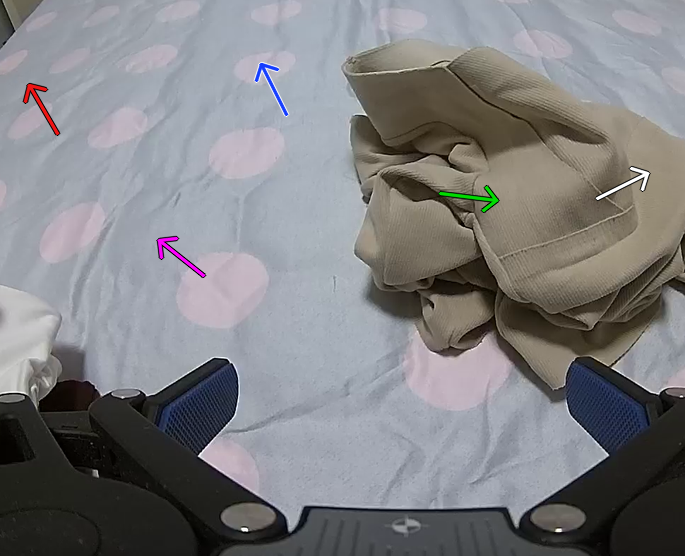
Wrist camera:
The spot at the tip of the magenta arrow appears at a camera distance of 402 mm.
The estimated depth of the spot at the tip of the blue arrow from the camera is 536 mm.
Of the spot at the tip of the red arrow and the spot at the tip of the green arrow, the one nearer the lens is the spot at the tip of the green arrow.
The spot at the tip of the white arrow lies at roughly 286 mm from the camera.
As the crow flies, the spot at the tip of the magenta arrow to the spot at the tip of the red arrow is 446 mm.
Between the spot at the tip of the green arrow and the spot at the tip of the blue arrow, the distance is 369 mm.
